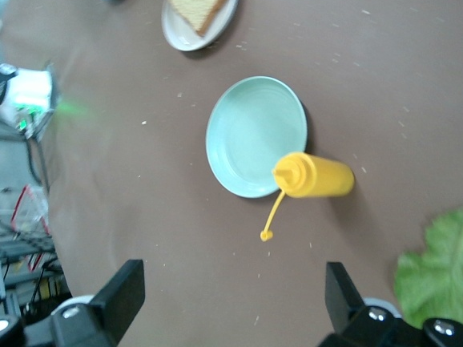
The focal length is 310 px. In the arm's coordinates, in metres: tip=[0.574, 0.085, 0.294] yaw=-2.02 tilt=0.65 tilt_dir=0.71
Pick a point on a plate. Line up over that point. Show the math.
Plate: at (257, 123)
Spot straight below the gripper: (377, 223)
Offset right in the image ≈ -0.185 m
Offset up in the image ≈ 0.160 m
Image right, in the arm's axes = (cos(yaw), sin(yaw)) = (cos(-2.02), sin(-2.02)) = (-0.434, -0.901)
Image up, in the arm's axes = (-sin(yaw), cos(yaw)) = (0.901, -0.434)
Move = offset right × image right + offset up × image up = -0.185 × (-0.434, -0.901) + 0.160 × (0.901, -0.434) = (0.224, 0.097) m
Target = tip + move = (0.574, 0.085) + (0.224, 0.097) = (0.798, 0.182) m
Length of the move = √(0.224² + 0.097²) = 0.244 m
Lined up before moving (within 0.02 m)? 0.244 ≥ 0.02, so no
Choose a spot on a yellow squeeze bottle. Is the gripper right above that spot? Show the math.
Yellow squeeze bottle: at (303, 175)
Spot straight below the gripper: (377, 223)
Offset right in the image ≈ -0.035 m
Offset up in the image ≈ 0.059 m
Image right, in the arm's axes = (cos(yaw), sin(yaw)) = (cos(-2.02), sin(-2.02)) = (-0.434, -0.901)
Image up, in the arm's axes = (-sin(yaw), cos(yaw)) = (0.901, -0.434)
Move = offset right × image right + offset up × image up = -0.035 × (-0.434, -0.901) + 0.059 × (0.901, -0.434) = (0.068, 0.006) m
Target = tip + move = (0.574, 0.085) + (0.068, 0.006) = (0.642, 0.091) m
Length of the move = √(0.068² + 0.006²) = 0.068 m
Lined up (within 0.02 m)? 0.068 ≥ 0.02, so no
